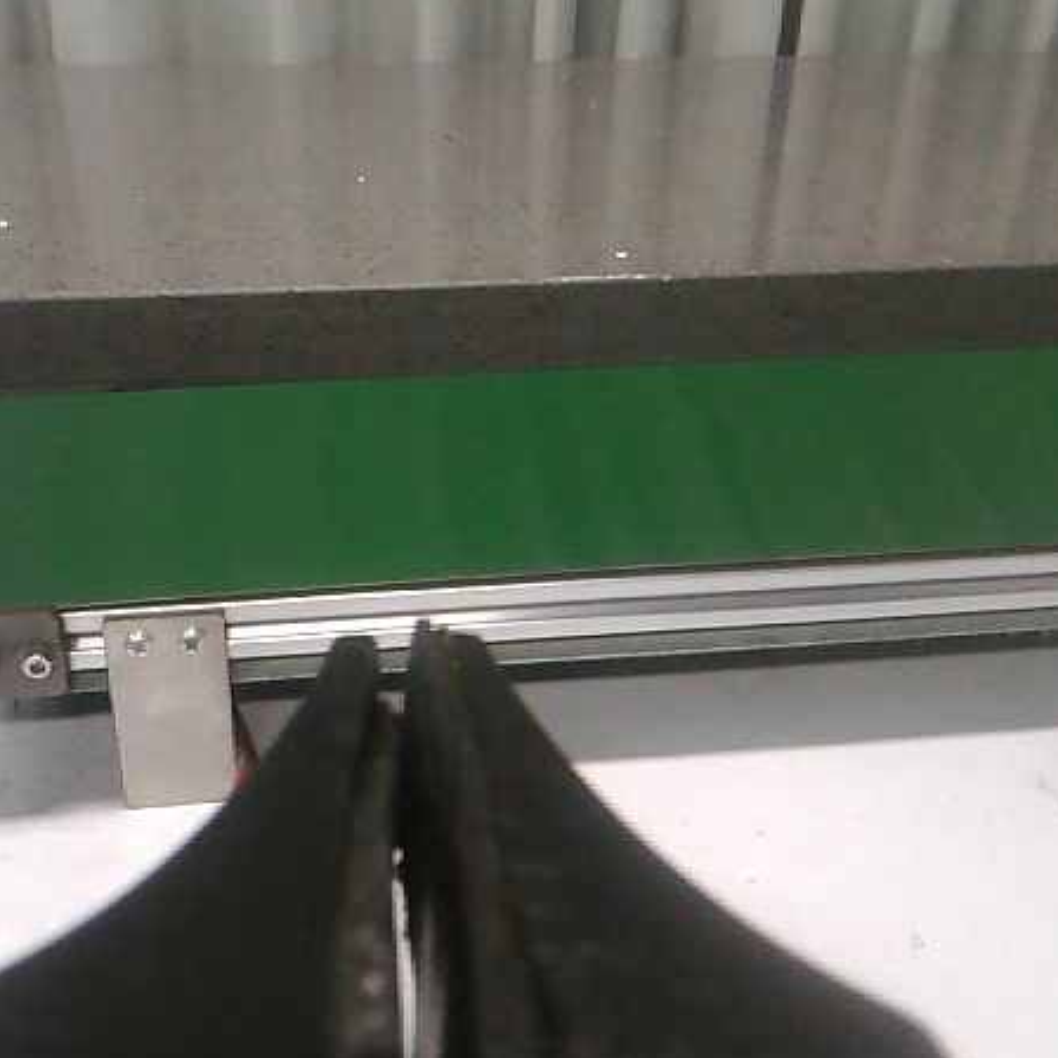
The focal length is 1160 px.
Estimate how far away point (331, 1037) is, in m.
0.057
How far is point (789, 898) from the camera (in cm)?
32.3
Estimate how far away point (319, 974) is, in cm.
6.2
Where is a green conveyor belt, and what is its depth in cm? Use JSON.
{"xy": [350, 482], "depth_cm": 38.9}
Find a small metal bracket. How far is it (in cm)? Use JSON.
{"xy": [166, 660], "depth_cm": 33.1}
